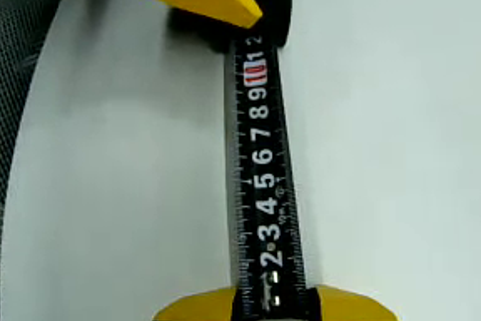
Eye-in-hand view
Is the breadth of the tape measure at (269, 268) smaller than 4 cm? Reply YES or NO.
YES

Please report the distance between the lens and the tape measure at (269, 268). Round it.
11 cm

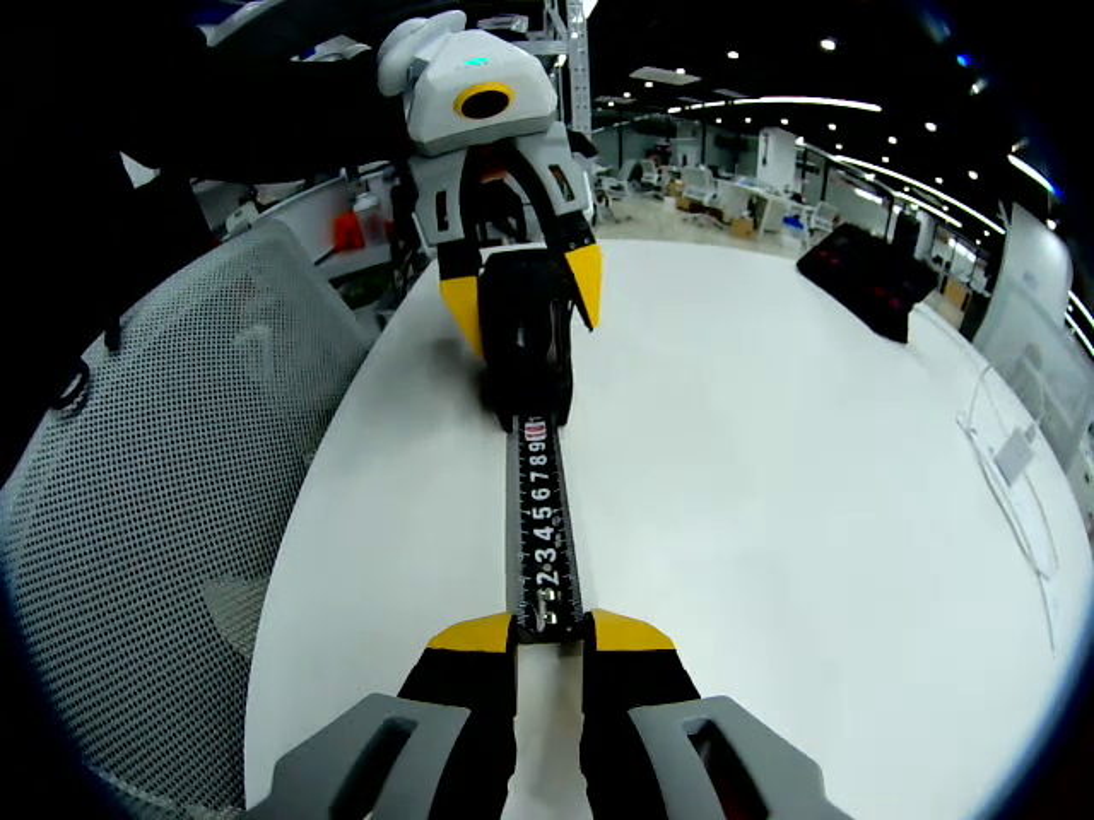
Please report the distance between the lens and the black tape measure at (549, 590). Round it.
12 cm

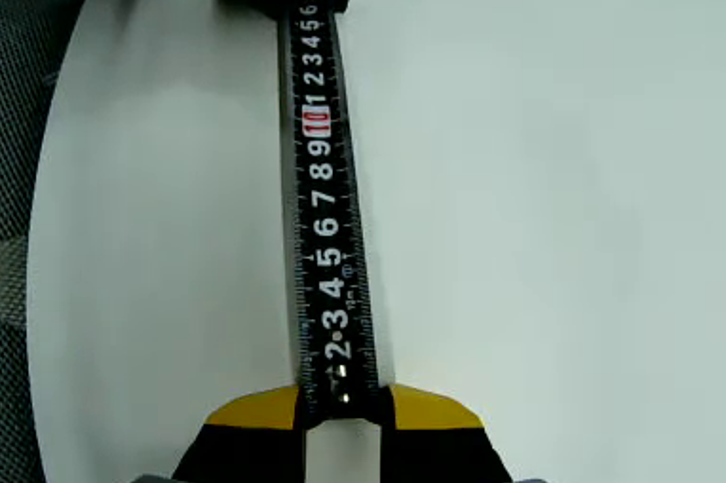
Please report the distance between the lens and the black tape measure at (337, 367). Round it.
11 cm

